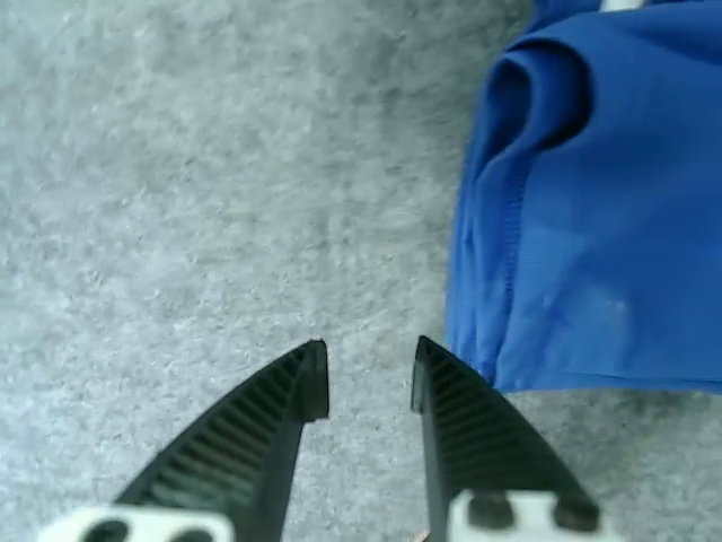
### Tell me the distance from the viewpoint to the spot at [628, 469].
It's about 9.4 in away.

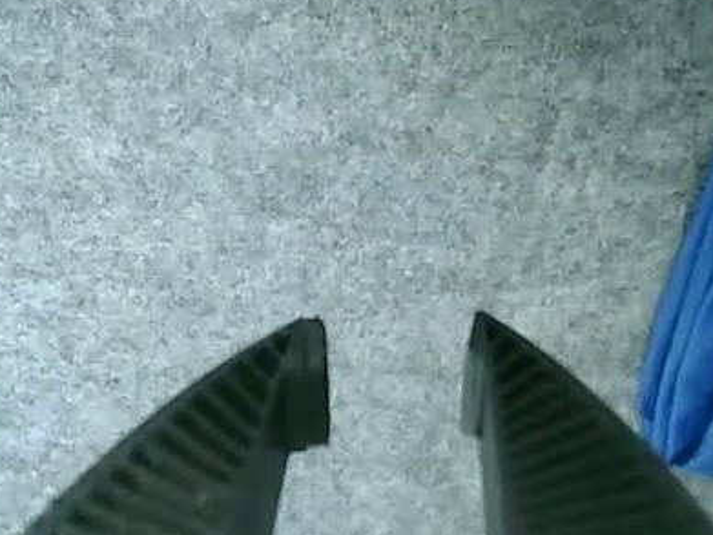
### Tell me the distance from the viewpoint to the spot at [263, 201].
It's about 7.8 in away.

